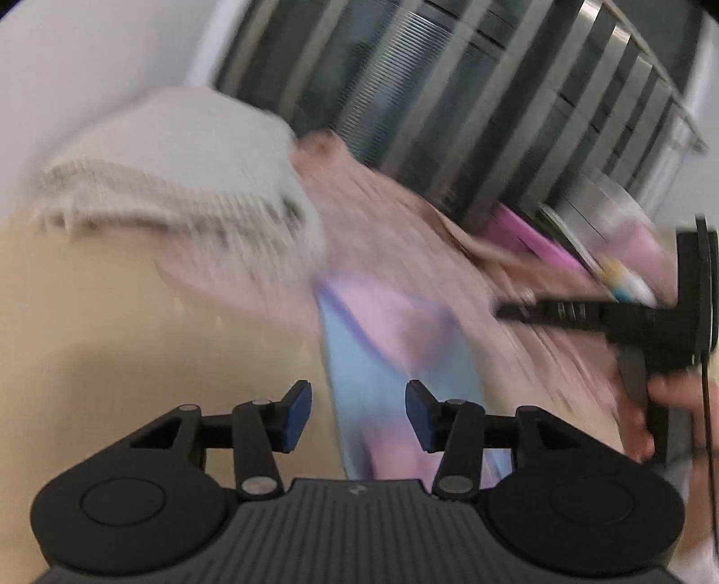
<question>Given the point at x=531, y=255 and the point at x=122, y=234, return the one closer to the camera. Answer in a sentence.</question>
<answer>The point at x=122, y=234 is the nearer one.</answer>
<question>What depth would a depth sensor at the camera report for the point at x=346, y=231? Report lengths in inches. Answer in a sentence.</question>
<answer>It's 19.8 inches away.</answer>
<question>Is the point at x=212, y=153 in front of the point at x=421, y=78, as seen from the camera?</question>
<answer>Yes.</answer>
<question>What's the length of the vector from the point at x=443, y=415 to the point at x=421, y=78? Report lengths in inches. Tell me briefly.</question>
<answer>About 30.2 inches, straight-line.</answer>
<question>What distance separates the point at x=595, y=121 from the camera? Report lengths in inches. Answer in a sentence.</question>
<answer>The point at x=595, y=121 sits about 26.7 inches away.</answer>
